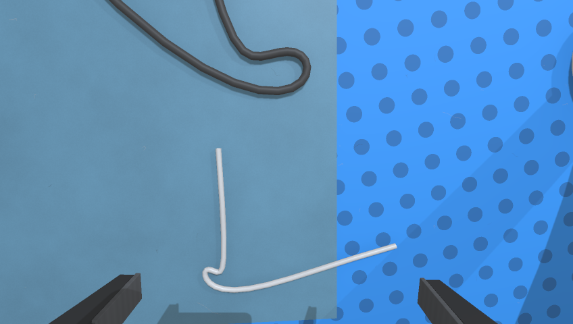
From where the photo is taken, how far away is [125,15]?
0.647 ft

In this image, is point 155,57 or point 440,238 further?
point 440,238

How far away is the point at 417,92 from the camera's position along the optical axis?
0.709ft

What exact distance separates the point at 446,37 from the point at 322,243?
176 mm

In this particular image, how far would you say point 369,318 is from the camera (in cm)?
23.6

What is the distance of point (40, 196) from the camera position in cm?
21.2

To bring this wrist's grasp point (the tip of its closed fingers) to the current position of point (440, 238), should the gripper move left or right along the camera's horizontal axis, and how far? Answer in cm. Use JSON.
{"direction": "right", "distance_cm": 12.2}

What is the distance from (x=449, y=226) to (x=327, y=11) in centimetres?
18.6

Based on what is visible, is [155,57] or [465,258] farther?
[465,258]

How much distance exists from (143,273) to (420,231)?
0.214 metres

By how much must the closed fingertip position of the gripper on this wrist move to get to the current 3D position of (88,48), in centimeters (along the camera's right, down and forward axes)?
(-13.4, -12.1, 10.0)

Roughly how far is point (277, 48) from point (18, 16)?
0.571 feet

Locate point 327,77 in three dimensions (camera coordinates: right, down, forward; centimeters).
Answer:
(2.9, -6.0, 21.2)

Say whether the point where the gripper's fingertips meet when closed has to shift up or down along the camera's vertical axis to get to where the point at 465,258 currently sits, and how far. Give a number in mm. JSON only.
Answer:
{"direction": "down", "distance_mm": 34}

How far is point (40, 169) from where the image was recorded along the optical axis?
21.0 centimetres

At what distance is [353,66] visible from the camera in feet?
0.694

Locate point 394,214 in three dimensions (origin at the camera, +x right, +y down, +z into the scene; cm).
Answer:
(8.3, 4.1, 22.7)

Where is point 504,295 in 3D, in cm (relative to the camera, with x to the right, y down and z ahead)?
(17.7, 10.8, 23.9)

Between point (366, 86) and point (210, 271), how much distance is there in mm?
179

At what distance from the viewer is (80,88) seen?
0.205 meters

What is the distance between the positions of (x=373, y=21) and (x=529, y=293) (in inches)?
9.85

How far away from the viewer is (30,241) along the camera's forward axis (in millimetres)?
216

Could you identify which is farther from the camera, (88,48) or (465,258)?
(465,258)

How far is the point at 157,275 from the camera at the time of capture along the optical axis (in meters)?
0.223

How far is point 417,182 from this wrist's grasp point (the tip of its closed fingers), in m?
0.162
